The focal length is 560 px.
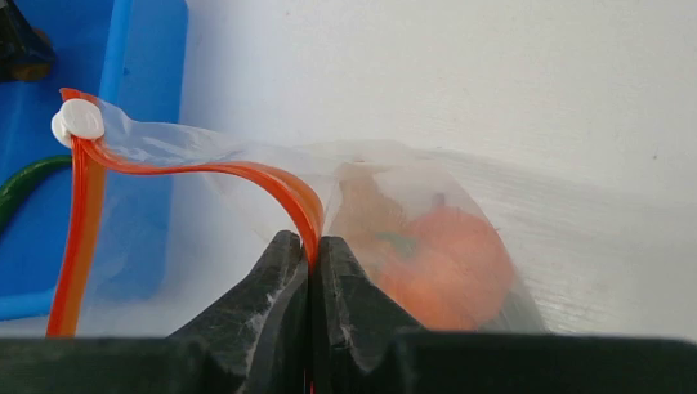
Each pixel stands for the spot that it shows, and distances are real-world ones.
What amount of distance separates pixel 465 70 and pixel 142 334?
13.85 inches

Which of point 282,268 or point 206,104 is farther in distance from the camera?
point 206,104

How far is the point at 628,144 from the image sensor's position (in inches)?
15.50

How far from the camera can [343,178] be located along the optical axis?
0.45m

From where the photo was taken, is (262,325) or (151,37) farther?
(151,37)

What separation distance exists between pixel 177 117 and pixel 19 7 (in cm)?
25.2

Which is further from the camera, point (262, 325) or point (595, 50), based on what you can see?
point (595, 50)

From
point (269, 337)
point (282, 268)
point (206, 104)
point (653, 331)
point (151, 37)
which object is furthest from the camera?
point (206, 104)

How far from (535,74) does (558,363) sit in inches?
17.12

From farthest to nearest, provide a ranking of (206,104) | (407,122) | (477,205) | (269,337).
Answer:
(206,104) > (407,122) > (477,205) > (269,337)

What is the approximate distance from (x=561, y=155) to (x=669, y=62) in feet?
0.33

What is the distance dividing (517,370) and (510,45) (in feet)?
1.49

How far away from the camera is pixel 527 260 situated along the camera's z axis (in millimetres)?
391

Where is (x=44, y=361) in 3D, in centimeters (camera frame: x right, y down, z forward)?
(-1.8, 1.0, 3.3)

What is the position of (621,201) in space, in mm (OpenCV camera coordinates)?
(183, 3, 383)

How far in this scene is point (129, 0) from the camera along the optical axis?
451mm

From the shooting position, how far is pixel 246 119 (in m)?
0.52

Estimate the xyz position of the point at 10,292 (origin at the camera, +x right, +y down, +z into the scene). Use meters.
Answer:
(-0.342, 0.097, 0.546)

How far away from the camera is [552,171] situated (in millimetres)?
406

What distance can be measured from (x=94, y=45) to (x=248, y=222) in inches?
13.11

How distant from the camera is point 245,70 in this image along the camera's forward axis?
54.0 centimetres

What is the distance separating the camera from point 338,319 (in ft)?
0.29

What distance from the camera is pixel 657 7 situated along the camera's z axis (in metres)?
0.42
